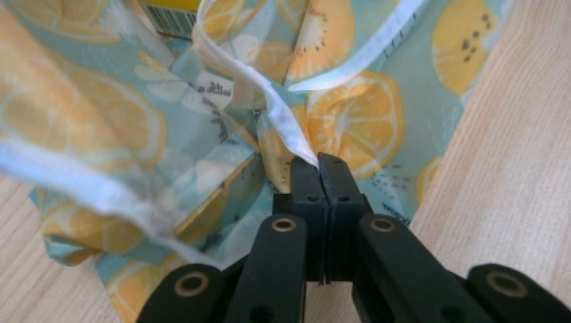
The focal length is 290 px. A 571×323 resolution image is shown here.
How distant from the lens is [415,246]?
6.3 cm

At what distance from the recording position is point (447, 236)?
4.78 inches

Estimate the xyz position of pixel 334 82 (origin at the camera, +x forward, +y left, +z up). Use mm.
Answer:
(115, -19, 31)

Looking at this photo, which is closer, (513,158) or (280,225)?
(280,225)

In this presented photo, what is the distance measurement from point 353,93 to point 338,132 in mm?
16

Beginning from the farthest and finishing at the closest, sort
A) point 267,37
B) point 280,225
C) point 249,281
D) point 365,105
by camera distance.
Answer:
1. point 267,37
2. point 365,105
3. point 280,225
4. point 249,281

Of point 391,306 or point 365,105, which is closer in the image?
point 391,306

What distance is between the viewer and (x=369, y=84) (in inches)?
4.33

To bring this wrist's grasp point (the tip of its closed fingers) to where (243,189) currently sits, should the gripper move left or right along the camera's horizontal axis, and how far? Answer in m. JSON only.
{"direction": "left", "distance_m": 0.025}

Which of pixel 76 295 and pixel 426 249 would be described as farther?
pixel 76 295

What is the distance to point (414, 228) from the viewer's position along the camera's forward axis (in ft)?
0.396

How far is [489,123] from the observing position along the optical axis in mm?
135

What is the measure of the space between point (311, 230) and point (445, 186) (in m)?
0.079

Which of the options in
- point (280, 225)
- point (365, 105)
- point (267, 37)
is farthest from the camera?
point (267, 37)

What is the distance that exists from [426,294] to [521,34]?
163 millimetres

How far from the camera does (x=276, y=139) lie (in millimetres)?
113

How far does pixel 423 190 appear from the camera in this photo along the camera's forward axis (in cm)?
12.2

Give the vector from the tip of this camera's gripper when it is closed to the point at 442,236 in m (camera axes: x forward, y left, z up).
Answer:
(0.008, -0.056, -0.024)

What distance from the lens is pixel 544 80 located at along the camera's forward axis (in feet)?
0.459

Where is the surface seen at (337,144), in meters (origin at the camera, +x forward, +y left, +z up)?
(0.112, -0.020, 0.007)

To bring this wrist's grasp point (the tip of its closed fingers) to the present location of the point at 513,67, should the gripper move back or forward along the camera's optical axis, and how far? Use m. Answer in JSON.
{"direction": "forward", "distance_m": 0.029}

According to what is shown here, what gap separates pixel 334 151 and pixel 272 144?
0.93 inches

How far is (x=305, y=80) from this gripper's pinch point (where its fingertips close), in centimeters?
4.2

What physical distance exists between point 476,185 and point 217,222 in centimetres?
11.1

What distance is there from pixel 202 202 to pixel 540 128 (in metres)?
0.152

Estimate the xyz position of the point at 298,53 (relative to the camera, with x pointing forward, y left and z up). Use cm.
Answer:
(13.7, -0.6, 5.1)

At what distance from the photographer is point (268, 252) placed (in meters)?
0.063
